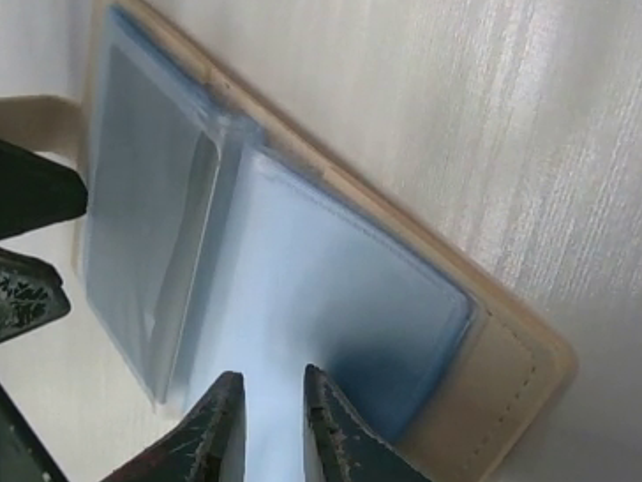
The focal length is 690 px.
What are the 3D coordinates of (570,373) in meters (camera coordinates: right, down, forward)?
(0.039, 0.021, 0.108)

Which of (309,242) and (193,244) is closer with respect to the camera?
(309,242)

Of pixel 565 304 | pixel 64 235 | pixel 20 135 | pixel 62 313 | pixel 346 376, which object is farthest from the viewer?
pixel 64 235

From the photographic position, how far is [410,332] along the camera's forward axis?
0.128m

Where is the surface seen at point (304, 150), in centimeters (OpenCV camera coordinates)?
(-0.4, -1.8, 14.5)

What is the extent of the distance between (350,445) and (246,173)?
0.077 metres

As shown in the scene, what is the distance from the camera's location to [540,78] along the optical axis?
10.5 cm

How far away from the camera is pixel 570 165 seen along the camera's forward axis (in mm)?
104

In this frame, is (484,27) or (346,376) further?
(346,376)

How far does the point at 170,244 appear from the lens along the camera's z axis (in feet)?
0.602

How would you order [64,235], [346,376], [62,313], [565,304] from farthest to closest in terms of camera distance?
[64,235]
[62,313]
[346,376]
[565,304]

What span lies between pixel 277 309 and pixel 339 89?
0.051m

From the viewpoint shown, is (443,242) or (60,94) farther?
(60,94)

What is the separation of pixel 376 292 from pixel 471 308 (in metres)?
0.021

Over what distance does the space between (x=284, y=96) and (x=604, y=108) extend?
69mm

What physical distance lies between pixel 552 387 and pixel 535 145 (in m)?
0.038

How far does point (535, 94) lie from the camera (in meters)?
0.106

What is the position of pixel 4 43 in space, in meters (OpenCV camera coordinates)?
(-0.121, -0.075, 0.263)

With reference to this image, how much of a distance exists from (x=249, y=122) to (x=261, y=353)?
0.053 m

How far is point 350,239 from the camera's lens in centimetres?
13.6

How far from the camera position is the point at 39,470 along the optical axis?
13.05 inches

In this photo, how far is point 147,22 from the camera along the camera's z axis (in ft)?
0.597

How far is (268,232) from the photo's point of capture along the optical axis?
15.4cm
